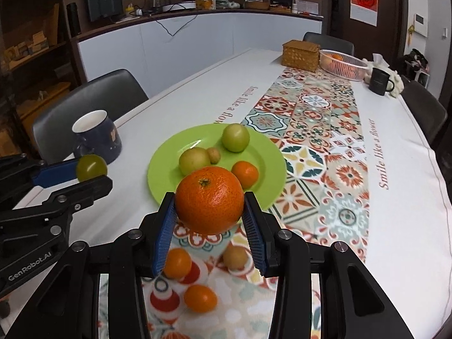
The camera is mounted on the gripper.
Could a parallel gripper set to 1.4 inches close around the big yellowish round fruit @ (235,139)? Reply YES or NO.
NO
